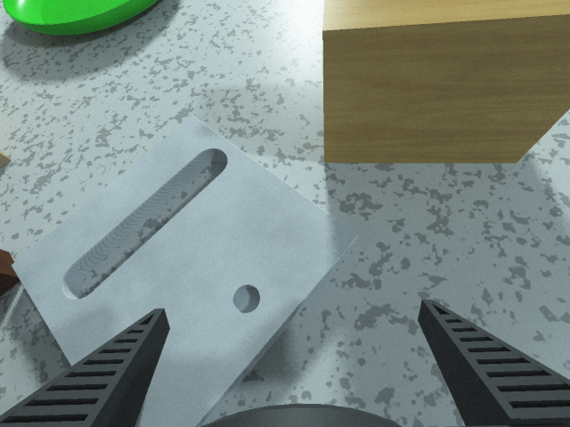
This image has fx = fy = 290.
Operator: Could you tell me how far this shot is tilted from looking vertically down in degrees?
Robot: 27°
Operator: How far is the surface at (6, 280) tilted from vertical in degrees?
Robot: 0°
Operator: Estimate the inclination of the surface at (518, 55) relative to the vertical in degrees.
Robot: 0°
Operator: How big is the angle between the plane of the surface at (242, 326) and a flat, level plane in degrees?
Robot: 0°
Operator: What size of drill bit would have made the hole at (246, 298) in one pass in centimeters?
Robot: 1.5 centimetres
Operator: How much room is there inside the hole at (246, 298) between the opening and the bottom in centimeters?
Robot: 0.7 centimetres
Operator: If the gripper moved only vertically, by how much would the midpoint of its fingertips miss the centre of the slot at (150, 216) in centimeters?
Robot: 12.0 centimetres
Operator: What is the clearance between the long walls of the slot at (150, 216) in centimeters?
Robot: 2.6 centimetres
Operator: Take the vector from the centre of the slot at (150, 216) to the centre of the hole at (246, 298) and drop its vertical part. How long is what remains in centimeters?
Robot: 8.7 centimetres
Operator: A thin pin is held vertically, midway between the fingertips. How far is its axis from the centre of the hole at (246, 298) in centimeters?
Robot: 3.4 centimetres
